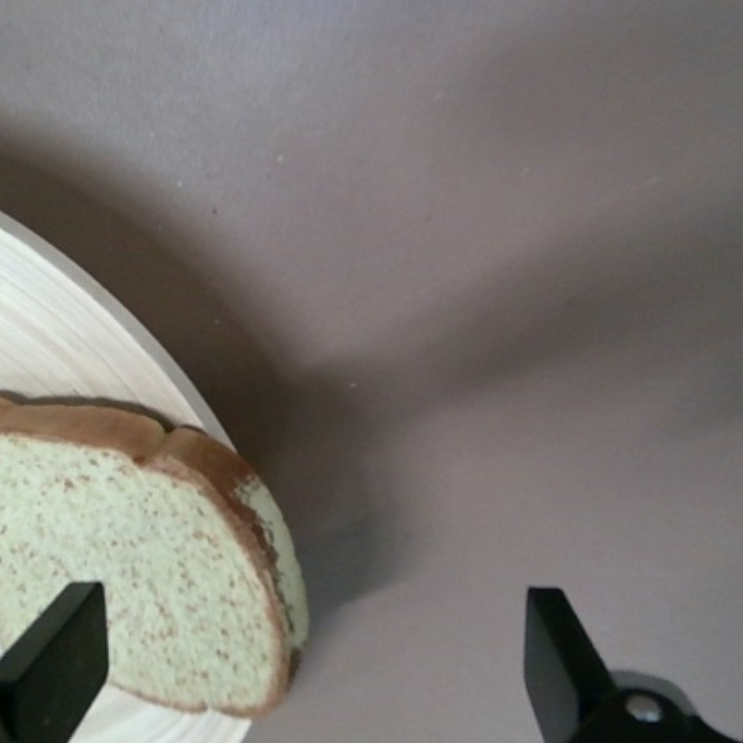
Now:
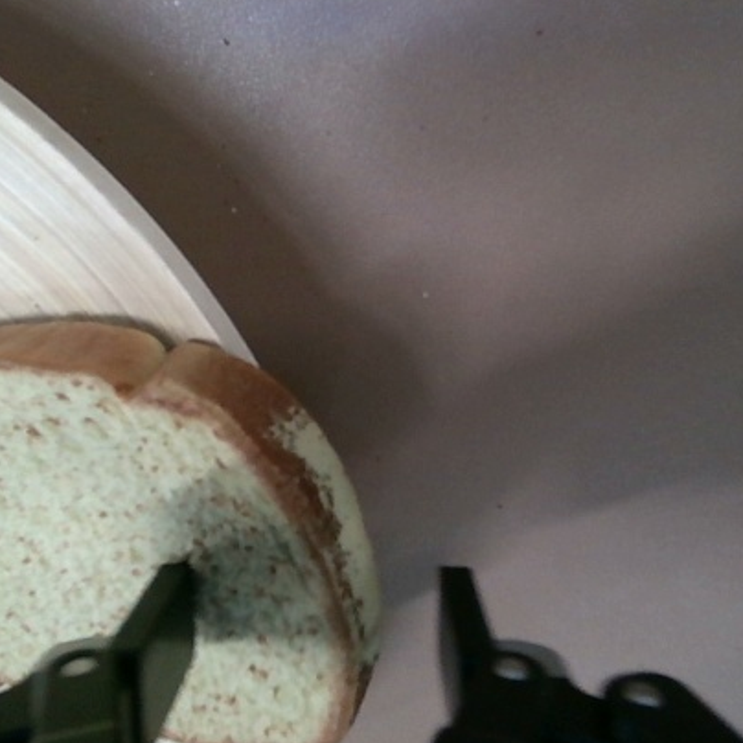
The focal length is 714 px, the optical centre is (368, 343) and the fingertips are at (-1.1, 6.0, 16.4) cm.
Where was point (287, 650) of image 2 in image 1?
[241, 639]
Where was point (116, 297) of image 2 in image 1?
[133, 390]
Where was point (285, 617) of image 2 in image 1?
[239, 616]
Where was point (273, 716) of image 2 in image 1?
[233, 685]
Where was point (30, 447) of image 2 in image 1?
[65, 494]
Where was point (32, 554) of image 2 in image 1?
[59, 569]
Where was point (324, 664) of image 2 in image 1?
[266, 649]
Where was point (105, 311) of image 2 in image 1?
[124, 399]
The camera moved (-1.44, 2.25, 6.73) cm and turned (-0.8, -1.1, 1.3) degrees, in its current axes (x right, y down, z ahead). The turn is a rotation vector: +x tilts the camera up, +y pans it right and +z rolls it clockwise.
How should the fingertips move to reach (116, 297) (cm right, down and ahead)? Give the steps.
Match in image 1: (133, 390)
Lens distortion: small
Corrected for the turn = (133, 390) rotated by (0.8, 1.1, -1.3) degrees = (149, 385)
Parallax in y = 385 - 297 = 88 px
Pixels from centre = 385 - 343 = 42 px
Depth = (focal length * move down - pixels from centre * move ahead) / parallax = (714 * 2.25 - 42 * 6.73) / 88 = (1606.5 - 282.66) / 88 = 1323.84 / 88 = 15.0 cm
Right of the camera = (x - centre x) * depth / focal length = (116 - 368) * 15.0 / 714 = -5.3 cm
Down from the camera = (y - centre y) * depth / focal length = (297 - 343) * 15.0 / 714 = -1.0 cm
Offset = (right, down, depth) - fingertips = (-5.3, -1.0, 15.0) - (-1.1, 6.0, 16.4) = (-4.2, -7.0, -1.4) cm
Would the fingertips close on that exact spot? no
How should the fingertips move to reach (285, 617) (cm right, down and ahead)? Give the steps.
Match in image 1: (239, 616)
Lens distortion: small, but the parallax is too slight for a reliable depth
Depth by eye ≈ 14.4 cm
Right of the camera = (x - centre x) * depth / focal length = (285 - 368) * 14.4 / 714 = -1.7 cm
Down from the camera = (y - centre y) * depth / focal length = (617 - 343) * 14.4 / 714 = 5.5 cm
Offset = (right, down, depth) - fingertips = (-1.7, 5.5, 14.4) - (-1.1, 6.0, 16.4) = (-0.6, -0.5, -2.0) cm
Would the fingertips close on that exact spot? yes
